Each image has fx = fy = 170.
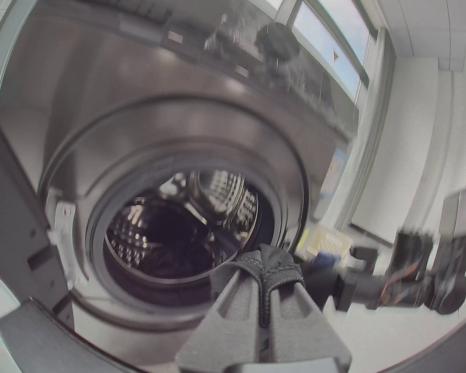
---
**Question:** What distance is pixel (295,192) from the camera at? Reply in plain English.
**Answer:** Maybe 302 mm.

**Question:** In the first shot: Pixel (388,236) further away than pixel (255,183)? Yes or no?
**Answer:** yes

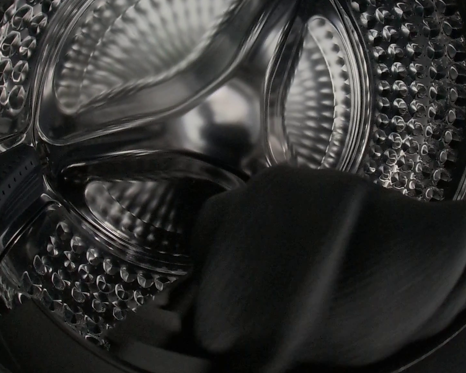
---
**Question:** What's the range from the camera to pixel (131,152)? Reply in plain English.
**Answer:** I'd estimate 169 mm.

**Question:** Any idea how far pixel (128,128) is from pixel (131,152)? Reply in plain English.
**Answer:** Looks like 26 mm.

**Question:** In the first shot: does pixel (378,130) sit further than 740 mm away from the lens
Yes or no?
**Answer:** yes

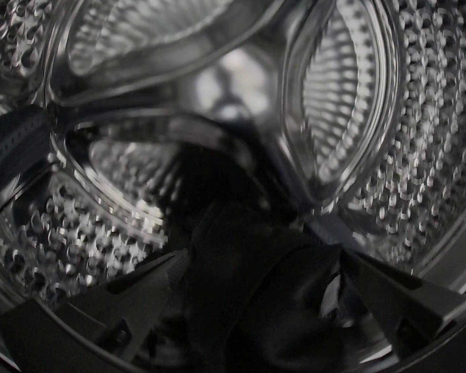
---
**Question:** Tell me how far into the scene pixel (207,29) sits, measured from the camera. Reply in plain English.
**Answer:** That's 110 mm.

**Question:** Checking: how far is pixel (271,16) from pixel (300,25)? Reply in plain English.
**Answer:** Just about 31 mm.

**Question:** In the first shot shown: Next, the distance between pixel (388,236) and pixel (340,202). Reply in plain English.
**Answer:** Straight line: 865 mm.

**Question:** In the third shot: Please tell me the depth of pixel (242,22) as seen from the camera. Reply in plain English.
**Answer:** Approximately 106 mm.

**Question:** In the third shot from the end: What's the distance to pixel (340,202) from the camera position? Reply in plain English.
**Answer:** 1630 mm.

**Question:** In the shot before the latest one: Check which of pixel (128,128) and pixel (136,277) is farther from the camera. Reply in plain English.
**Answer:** pixel (136,277)

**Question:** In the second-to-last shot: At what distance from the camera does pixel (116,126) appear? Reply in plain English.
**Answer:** Its depth is about 152 mm.

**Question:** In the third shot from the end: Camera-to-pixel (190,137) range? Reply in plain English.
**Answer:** Roughly 187 mm.

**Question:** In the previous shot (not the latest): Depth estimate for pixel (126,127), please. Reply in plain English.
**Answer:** Maybe 156 mm.

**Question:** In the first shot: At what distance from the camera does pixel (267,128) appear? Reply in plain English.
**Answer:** Roughly 221 mm.

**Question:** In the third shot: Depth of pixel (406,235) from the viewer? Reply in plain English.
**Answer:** Somewhere near 181 mm.

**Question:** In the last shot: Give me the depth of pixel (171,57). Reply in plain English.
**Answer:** Looks like 122 mm.

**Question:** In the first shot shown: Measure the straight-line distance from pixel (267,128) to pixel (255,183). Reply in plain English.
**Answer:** 81 mm

